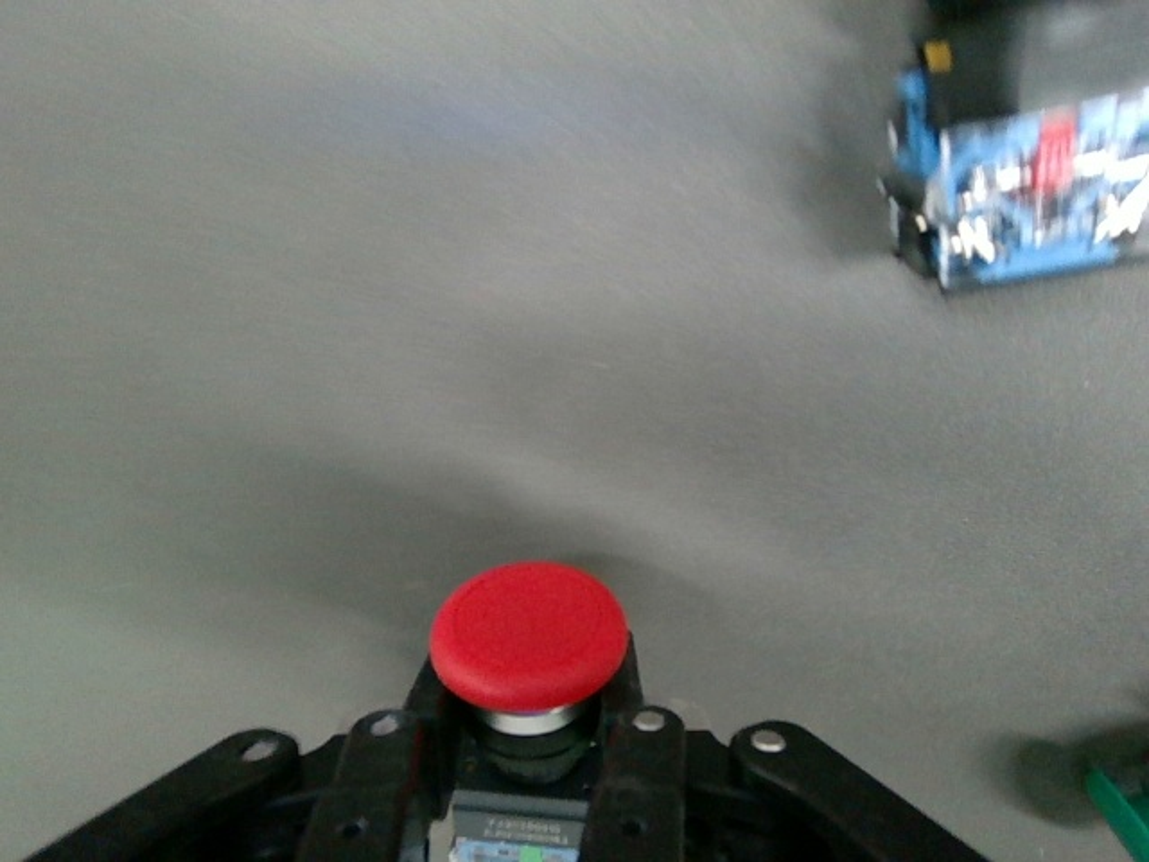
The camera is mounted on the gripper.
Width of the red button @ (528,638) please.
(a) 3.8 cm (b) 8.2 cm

(a) 3.8 cm

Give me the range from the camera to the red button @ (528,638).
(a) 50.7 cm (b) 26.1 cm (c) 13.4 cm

(c) 13.4 cm

